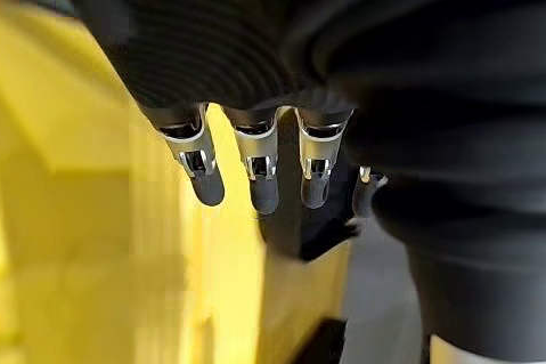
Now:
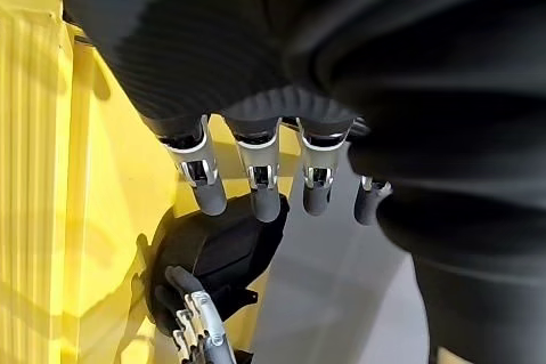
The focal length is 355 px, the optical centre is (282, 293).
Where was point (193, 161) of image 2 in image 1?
on the gripper
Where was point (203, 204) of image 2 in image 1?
on the gripper
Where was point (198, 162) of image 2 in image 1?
on the gripper
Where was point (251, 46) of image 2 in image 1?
on the gripper
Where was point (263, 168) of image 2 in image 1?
on the gripper
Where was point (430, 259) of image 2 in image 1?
on the gripper
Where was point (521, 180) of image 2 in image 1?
on the gripper
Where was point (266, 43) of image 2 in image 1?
on the gripper
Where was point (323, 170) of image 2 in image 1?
on the gripper
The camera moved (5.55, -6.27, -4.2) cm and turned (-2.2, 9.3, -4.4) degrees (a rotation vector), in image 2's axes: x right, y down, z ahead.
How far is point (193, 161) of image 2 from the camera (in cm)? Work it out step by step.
Match in image 1: it moves with the camera, so can't triangulate
Depth by eye ~ 14.5 cm
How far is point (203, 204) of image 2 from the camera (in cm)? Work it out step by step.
Match in image 1: it moves with the camera, so can't triangulate
Depth by eye ~ 17.4 cm
